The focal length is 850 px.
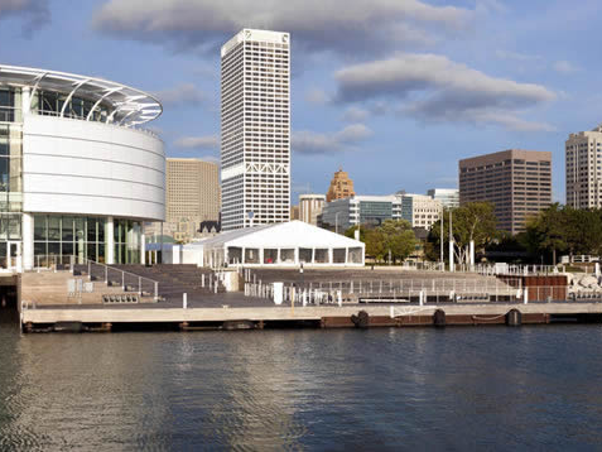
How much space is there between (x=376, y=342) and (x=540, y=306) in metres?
15.0

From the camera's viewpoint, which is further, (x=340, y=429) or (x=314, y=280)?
(x=314, y=280)

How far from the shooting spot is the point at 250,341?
145 feet

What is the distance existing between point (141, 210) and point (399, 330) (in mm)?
28325

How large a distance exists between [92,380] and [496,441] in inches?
631

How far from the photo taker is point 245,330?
1931 inches

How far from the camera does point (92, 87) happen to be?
67.3 meters

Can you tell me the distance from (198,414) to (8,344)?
2079cm

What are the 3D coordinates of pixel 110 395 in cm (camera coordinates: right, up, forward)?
(-672, -600, 3013)

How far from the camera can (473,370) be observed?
35.7 m

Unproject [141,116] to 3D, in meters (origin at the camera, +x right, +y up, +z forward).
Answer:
(-14.73, 10.12, 79.10)

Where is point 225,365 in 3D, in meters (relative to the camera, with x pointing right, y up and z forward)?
(-3.22, -5.95, 36.28)

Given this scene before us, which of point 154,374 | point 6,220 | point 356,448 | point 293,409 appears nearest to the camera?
point 356,448

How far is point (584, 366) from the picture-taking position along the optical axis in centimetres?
3736

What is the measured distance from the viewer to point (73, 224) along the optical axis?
65526 millimetres

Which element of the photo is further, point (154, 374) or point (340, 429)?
point (154, 374)

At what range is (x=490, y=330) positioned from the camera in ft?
165

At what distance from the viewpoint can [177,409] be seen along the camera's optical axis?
28.0 m

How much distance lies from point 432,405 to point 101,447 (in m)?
11.3

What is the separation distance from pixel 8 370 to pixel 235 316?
50.2ft

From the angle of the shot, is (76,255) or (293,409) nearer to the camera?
(293,409)

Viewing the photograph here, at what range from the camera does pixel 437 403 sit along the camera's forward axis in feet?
95.7

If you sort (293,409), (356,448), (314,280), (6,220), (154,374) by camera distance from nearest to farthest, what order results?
(356,448) → (293,409) → (154,374) → (6,220) → (314,280)
